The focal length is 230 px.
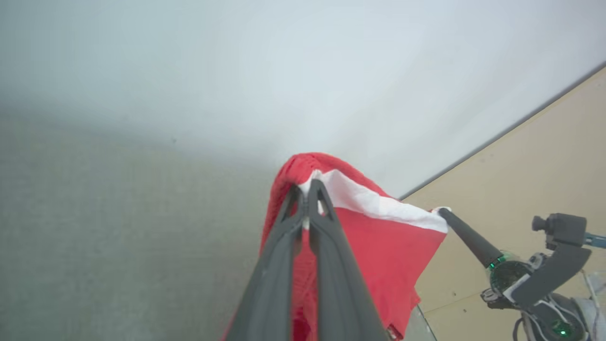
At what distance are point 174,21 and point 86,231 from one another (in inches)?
12.21

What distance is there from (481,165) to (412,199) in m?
0.37

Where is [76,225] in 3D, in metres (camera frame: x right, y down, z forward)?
(-0.212, 0.042, 0.205)

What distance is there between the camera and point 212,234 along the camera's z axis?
0.30 metres

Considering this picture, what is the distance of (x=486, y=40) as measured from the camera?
60.9 cm

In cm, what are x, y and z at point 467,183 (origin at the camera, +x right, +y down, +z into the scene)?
(83.7, 1.9, 115.7)

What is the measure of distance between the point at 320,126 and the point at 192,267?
1.618ft

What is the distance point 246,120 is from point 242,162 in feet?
0.46

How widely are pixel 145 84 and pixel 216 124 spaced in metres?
0.15

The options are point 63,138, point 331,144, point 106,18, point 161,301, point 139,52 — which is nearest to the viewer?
point 161,301

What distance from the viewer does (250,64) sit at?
429mm

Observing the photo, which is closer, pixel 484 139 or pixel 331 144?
pixel 331 144

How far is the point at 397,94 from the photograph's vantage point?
26.14 inches

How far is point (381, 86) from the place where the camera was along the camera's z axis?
61.4 cm

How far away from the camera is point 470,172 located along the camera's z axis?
1142 mm

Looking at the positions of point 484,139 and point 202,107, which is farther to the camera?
point 484,139

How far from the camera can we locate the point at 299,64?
470mm

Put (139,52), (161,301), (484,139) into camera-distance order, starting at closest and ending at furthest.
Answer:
(161,301), (139,52), (484,139)

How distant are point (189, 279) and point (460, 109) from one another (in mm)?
1007

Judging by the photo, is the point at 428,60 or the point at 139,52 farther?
the point at 428,60

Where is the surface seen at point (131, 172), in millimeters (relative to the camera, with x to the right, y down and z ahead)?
(-216, -10, 283)

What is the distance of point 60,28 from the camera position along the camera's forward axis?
278 mm

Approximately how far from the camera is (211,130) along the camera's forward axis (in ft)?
1.67
